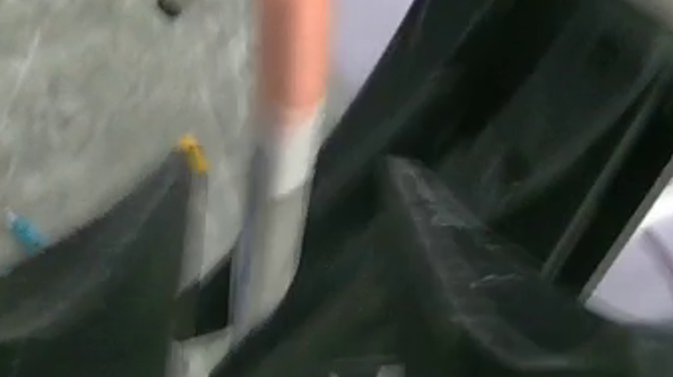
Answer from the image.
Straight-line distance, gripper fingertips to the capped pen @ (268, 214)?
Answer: Roughly 1.0 centimetres.
